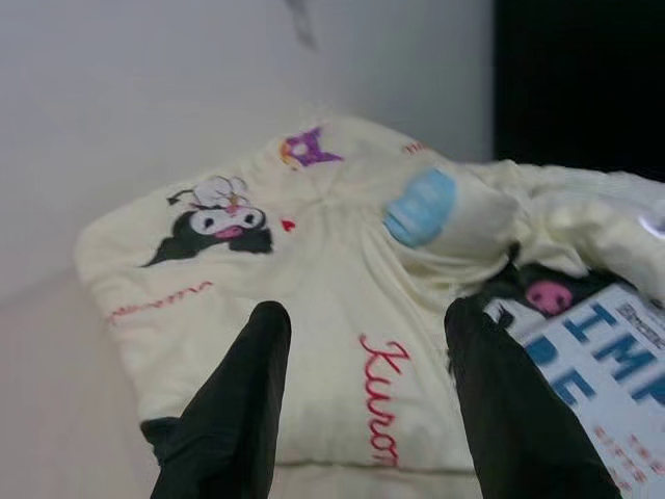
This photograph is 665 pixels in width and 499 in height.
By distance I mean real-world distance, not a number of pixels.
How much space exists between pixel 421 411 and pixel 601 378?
0.150 meters

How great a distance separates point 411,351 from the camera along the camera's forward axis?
382 mm

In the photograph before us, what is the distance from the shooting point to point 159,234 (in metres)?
0.662

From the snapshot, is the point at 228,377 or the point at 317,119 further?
the point at 317,119

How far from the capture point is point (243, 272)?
555mm

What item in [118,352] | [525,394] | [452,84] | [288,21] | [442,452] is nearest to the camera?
[525,394]

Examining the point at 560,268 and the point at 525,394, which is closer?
the point at 525,394

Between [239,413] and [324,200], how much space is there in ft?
2.099

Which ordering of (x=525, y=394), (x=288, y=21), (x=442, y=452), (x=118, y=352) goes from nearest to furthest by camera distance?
(x=525, y=394), (x=442, y=452), (x=118, y=352), (x=288, y=21)

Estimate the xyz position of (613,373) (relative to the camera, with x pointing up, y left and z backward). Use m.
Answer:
(-0.103, -0.229, -0.350)

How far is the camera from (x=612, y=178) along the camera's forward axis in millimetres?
441

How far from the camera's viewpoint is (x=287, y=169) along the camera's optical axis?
0.771m

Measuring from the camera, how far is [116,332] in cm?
53.3

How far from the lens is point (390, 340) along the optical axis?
1.272ft

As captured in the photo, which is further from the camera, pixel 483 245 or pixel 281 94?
pixel 281 94

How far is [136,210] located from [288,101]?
35.2 cm

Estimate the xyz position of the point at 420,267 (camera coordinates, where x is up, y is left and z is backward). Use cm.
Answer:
(-1.9, -8.4, -42.6)

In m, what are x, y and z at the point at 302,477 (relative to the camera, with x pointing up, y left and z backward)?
(-0.211, 0.030, -0.393)

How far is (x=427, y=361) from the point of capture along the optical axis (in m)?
0.379

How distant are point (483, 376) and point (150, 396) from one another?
0.427 m

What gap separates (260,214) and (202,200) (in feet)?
0.352

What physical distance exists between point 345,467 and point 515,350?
36.0cm

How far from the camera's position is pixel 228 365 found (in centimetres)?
7.7
